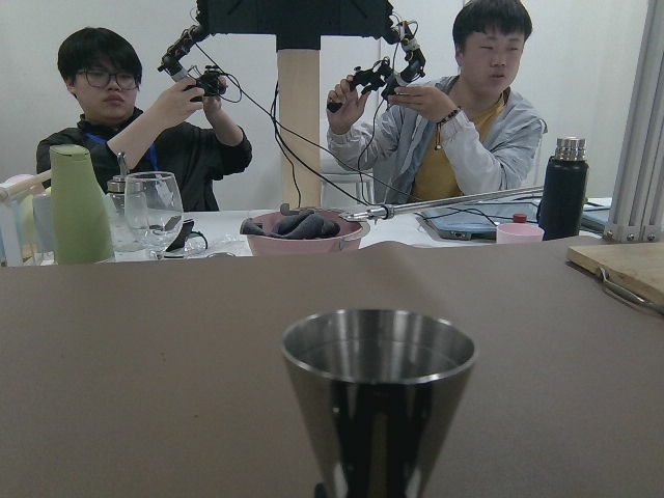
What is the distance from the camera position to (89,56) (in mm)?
1258

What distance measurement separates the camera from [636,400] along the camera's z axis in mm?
329

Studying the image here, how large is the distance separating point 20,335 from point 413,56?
1.105 meters

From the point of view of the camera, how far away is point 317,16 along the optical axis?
42.66 inches

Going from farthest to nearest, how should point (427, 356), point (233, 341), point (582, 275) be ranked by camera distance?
point (582, 275) → point (233, 341) → point (427, 356)

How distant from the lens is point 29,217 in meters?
0.712

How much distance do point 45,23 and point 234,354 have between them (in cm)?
233.7

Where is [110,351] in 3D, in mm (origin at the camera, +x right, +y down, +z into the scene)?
(-180, 81, 391)

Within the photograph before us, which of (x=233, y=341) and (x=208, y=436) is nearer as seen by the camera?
(x=208, y=436)

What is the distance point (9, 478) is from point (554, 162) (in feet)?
2.873

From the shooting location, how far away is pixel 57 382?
349 mm

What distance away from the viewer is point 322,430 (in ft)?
0.402

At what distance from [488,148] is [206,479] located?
4.374 ft

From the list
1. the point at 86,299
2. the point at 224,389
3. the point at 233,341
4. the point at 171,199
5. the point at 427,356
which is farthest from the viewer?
the point at 171,199

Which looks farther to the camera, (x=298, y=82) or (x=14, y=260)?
(x=298, y=82)

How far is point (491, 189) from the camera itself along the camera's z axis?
1312mm

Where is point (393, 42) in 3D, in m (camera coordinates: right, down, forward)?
(0.149, -0.514, 1.181)

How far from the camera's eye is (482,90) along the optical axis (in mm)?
1391

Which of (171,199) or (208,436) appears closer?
(208,436)

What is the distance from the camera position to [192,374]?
361 millimetres

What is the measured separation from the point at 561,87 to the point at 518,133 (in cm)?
153.3

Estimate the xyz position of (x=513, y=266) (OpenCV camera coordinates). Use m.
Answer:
(0.216, 0.017, 0.579)

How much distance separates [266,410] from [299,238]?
17.36 inches
